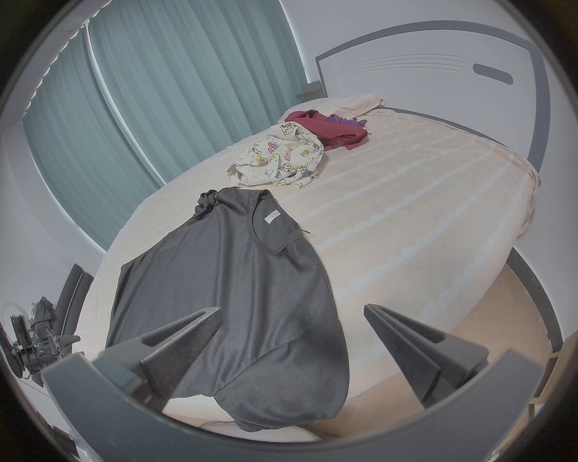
- How much distance separates the camera from the spot at (209, 132) (centimeters)? A rough figure will do. Digits only.
= 124
- The spot at (291, 343) further away than the spot at (261, 265)? Yes or no?
= No.
- What's the depth of the spot at (169, 117) in this frame (centimeters)? A rough figure will do. Digits only.
= 100
- For this image, determine the depth of the spot at (382, 287). Give it in centimeters. A rough figure will do. Digits only.
= 17
- The spot at (320, 88) — depth (centimeters)? A rough figure will do. Digits only.
= 107
- How far back from the lens is the spot at (214, 297) (centimeters)? A rough figure will do. Digits only.
= 23
- Based on this photo, what's the distance between the spot at (291, 343) and the spot at (214, 297) (centimeters)? A rough figure will do. Digits only.
= 14
